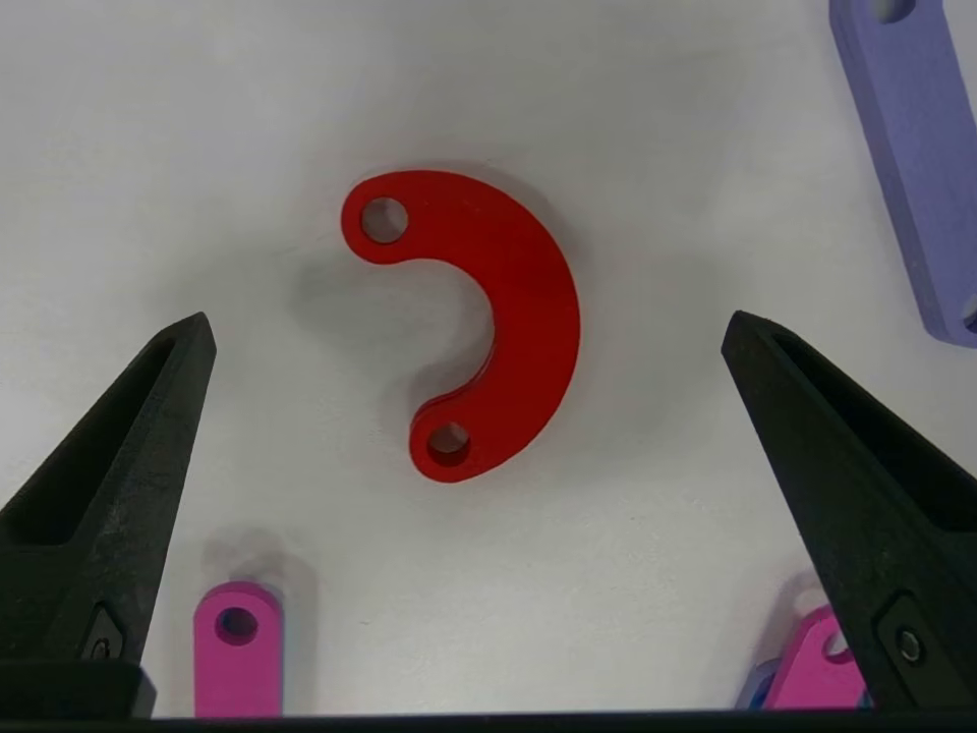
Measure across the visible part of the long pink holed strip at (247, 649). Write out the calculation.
True span ≈ 2.0 cm
Edge pixels: (194, 649), (282, 649)
Span in the image = 282 − 194 = 88 px
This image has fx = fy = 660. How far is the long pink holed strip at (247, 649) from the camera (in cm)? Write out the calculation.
Distance from the camera = focal length × true span ÷ span in the image = 660 × 2.0 ÷ 88 = 15.0 cm
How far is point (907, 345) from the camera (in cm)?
15.5
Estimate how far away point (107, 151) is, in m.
0.140
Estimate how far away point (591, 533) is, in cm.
16.1
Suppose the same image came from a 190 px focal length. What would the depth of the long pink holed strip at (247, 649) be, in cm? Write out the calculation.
Distance from the camera = focal length × true span ÷ span in the image = 190 × 2.0 ÷ 88 = 4.3 cm
